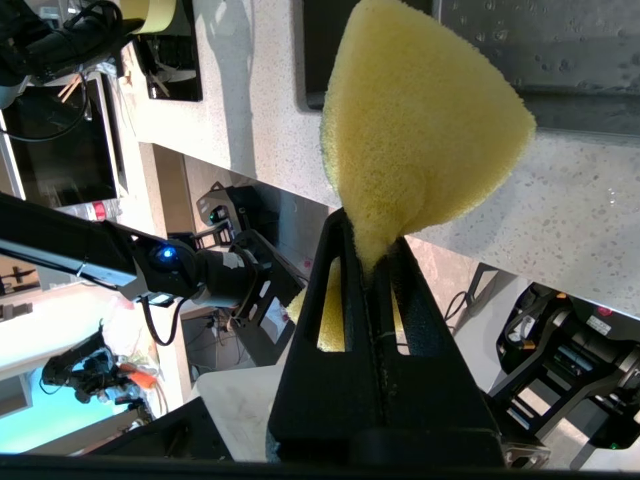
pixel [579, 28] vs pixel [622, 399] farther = pixel [622, 399]
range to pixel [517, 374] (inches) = 36
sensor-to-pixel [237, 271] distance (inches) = 26
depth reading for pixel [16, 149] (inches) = 46
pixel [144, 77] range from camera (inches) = 37
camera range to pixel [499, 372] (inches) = 44
